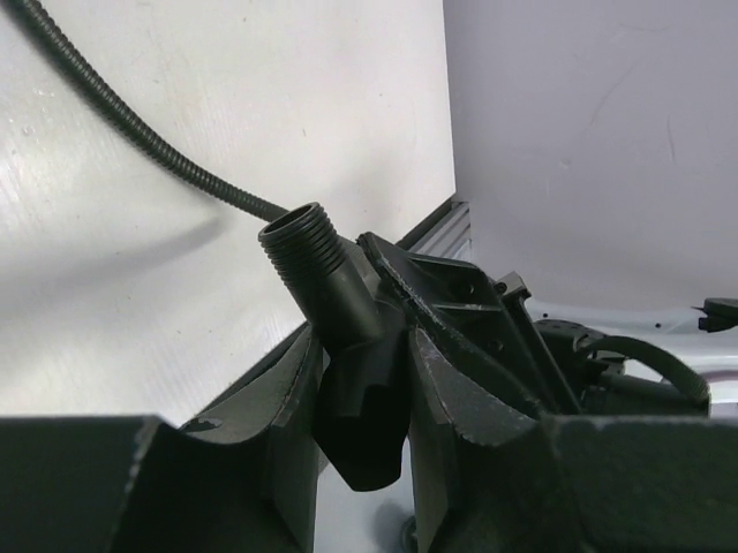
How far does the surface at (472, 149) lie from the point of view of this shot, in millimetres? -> 773 millimetres
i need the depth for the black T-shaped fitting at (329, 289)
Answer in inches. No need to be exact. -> 5 inches
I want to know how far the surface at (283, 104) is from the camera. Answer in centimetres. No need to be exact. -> 38 centimetres
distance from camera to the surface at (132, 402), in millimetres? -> 293 millimetres
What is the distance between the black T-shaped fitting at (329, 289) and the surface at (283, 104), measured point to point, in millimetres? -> 302 millimetres
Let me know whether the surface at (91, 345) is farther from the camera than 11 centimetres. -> Yes
